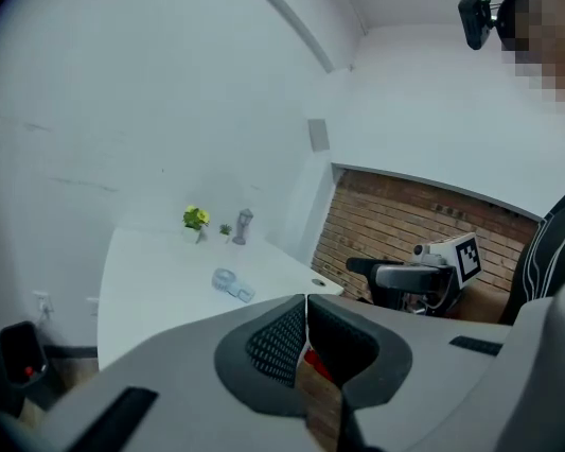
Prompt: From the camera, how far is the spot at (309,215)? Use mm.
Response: 1056 millimeters.

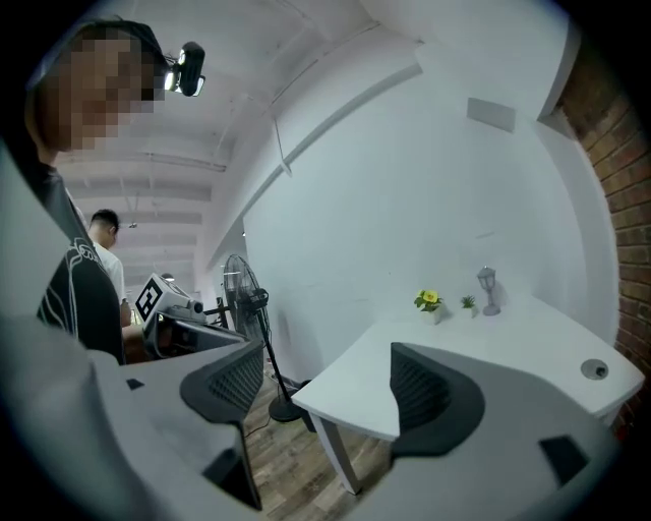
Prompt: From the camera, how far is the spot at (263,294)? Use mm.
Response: 1138 millimeters.

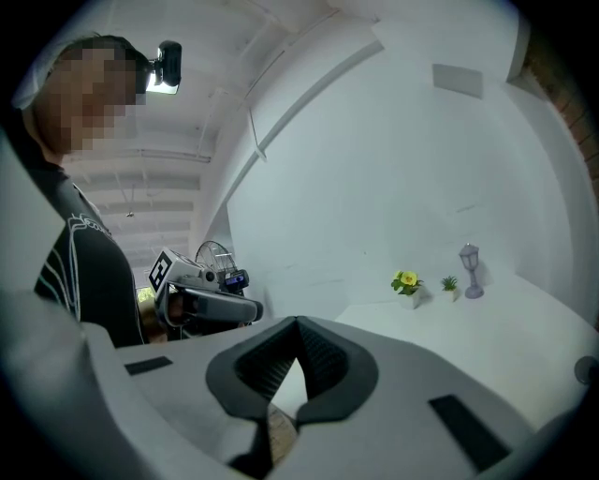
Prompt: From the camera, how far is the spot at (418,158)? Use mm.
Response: 425 millimeters.

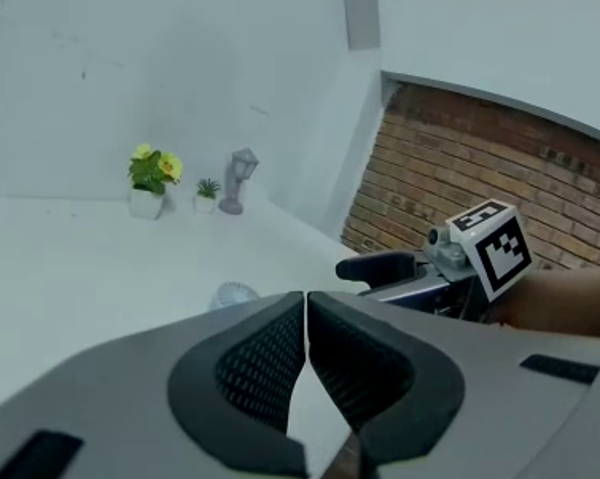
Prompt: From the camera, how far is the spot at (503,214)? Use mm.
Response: 181 millimeters.

